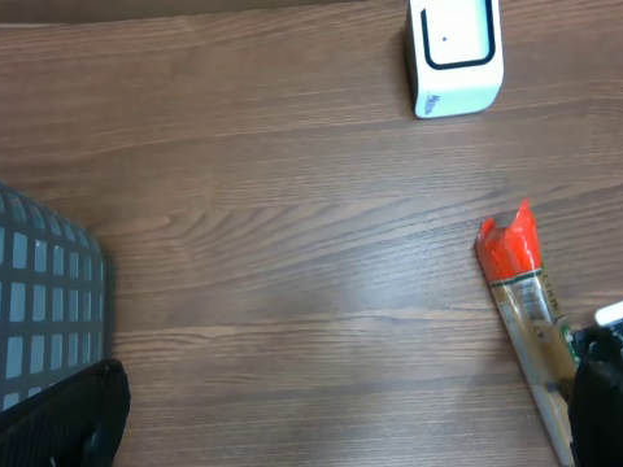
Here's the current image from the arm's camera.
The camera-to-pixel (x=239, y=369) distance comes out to 0.442 meters.
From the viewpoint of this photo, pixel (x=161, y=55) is 0.526 meters away.
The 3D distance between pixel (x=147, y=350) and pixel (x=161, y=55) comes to 0.348 meters.
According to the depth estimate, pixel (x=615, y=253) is 0.431 meters from the camera.
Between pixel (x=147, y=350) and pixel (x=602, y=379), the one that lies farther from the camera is pixel (x=147, y=350).
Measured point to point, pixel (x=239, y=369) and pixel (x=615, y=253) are 0.422 meters apart.
